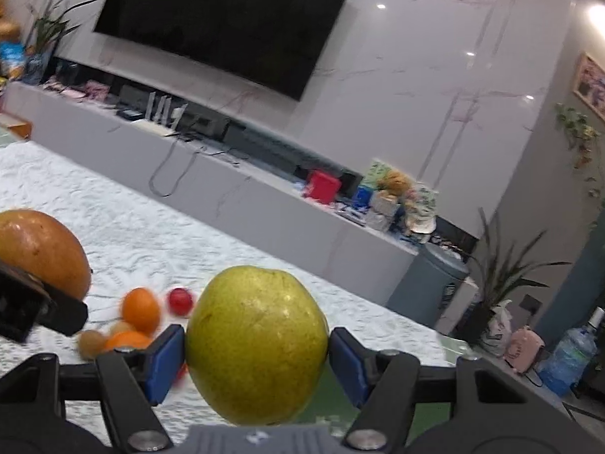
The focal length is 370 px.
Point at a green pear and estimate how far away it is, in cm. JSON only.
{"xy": [257, 330], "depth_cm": 12.3}
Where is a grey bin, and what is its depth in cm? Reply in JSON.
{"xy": [423, 294], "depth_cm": 146.1}
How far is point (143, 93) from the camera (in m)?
1.841
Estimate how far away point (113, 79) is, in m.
1.889
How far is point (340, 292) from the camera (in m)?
0.633
